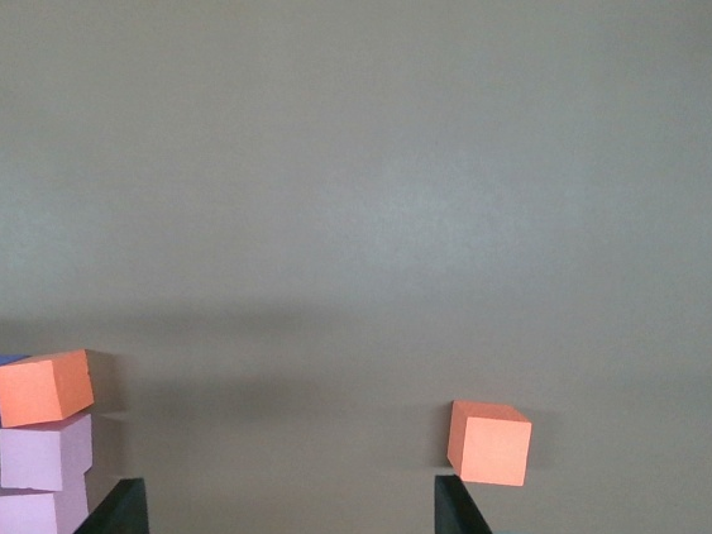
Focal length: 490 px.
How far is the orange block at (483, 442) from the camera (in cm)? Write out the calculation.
Actual size ~ 7.4 cm
Opposite edges: (449, 439), (528, 447)
Size in pixels = sqrt((528 - 449)**2 + (447 - 439)**2) = 79 px
Distance = focal length * actual size / size in pixels = 490 * 7.4 / 79 = 45.9 cm
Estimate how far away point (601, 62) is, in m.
0.472
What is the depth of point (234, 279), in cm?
50.6
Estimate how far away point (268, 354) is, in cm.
51.2
